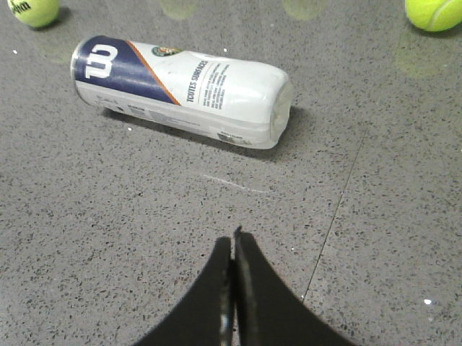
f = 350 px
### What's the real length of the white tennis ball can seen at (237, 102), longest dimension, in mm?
I'd guess 214 millimetres.

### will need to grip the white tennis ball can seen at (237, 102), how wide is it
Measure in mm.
Just about 68 millimetres.

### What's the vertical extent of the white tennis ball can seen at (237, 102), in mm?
I'd say 75 millimetres.

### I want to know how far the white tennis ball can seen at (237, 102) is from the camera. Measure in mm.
285 millimetres from the camera.

